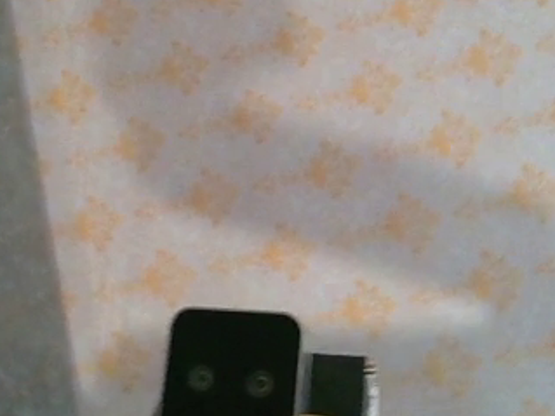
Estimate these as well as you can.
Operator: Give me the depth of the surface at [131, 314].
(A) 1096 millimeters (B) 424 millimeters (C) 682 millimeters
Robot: C
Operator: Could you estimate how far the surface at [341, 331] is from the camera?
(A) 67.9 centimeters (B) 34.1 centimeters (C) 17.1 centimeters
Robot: A
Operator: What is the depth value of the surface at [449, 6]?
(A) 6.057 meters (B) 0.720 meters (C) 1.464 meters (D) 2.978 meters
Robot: B
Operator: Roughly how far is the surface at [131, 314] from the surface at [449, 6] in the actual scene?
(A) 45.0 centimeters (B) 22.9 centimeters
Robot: A
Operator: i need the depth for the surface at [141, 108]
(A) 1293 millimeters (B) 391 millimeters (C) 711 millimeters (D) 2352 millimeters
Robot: C
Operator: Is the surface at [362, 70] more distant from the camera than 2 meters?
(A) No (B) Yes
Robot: A
